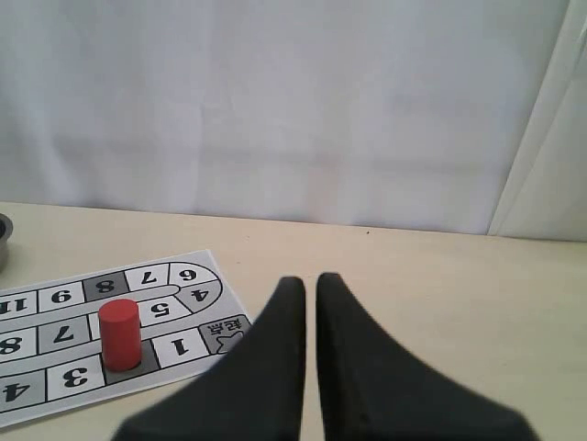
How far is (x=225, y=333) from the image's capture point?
46.5cm

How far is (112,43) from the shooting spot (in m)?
0.635

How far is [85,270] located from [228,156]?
0.258 m

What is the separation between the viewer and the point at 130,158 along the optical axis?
702mm

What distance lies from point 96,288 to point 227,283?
14.9 centimetres

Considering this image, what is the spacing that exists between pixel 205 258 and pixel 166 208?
172mm

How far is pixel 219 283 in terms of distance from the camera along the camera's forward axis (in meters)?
0.550

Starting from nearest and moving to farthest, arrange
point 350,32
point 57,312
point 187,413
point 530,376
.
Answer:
point 187,413
point 530,376
point 57,312
point 350,32

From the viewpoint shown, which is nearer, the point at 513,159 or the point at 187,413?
the point at 187,413

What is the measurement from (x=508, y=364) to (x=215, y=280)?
33.1 cm

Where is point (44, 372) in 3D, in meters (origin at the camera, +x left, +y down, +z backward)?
(0.219, 0.150, -0.403)

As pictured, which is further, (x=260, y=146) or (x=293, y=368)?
(x=260, y=146)

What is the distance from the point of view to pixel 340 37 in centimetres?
62.0

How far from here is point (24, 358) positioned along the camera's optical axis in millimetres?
417

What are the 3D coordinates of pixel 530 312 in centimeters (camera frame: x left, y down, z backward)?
(-27.9, 12.9, -53.6)

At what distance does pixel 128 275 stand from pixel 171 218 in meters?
0.170

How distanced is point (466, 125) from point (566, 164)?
0.157 metres

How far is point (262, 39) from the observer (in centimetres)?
62.5

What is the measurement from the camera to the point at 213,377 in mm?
69

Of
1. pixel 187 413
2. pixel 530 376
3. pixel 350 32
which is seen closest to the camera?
pixel 187 413

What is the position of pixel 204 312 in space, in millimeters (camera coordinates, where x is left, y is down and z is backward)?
(97, 120, -495)

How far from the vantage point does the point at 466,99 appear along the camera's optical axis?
647mm

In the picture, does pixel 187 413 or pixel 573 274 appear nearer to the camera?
pixel 187 413
